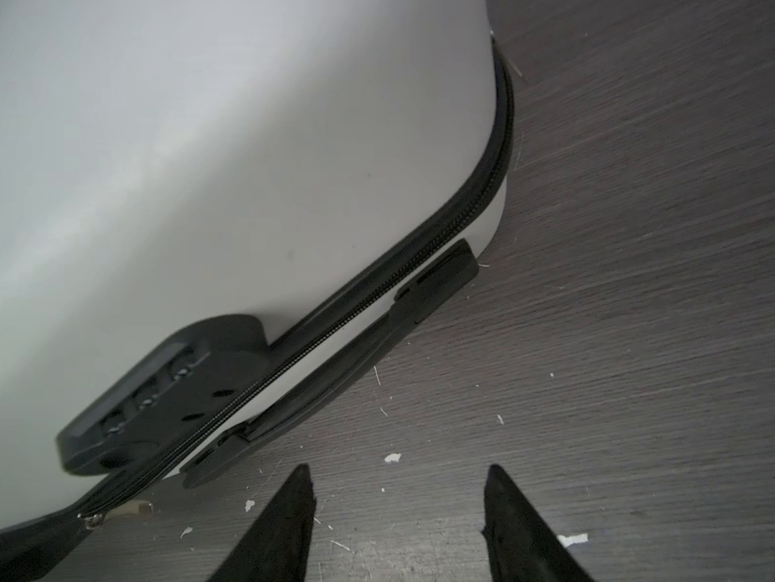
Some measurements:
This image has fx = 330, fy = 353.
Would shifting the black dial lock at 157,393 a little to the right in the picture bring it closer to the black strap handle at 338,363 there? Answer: yes
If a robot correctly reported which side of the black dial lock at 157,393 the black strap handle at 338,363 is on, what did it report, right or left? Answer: right
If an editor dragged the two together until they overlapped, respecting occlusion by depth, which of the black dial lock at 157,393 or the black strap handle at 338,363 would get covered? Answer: the black strap handle
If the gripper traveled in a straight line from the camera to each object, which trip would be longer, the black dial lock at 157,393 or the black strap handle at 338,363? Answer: the black strap handle
